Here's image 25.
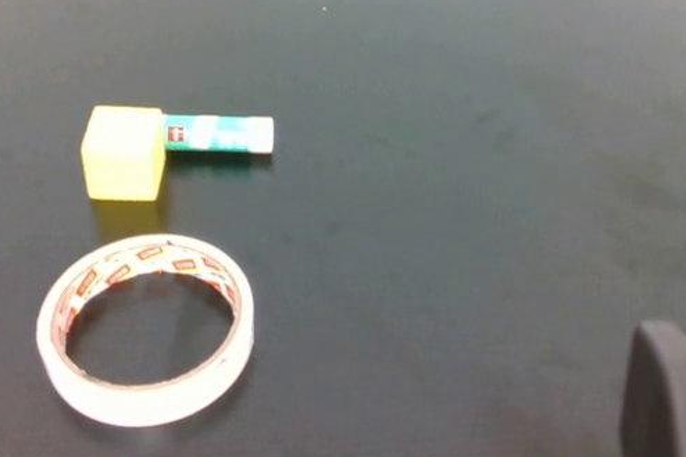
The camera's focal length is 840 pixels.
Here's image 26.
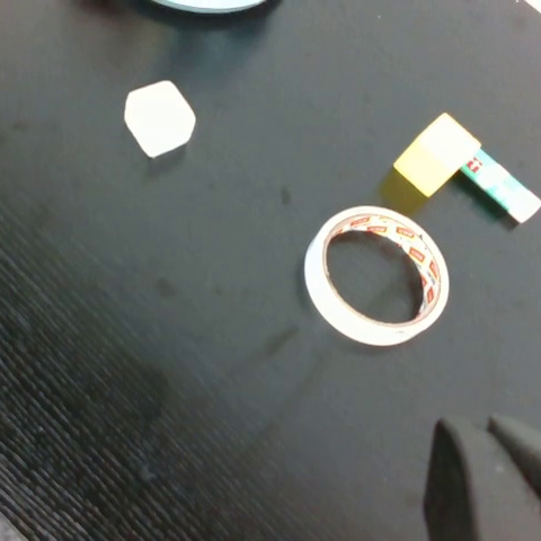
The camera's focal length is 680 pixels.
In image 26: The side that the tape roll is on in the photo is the right.
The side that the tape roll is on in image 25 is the left.
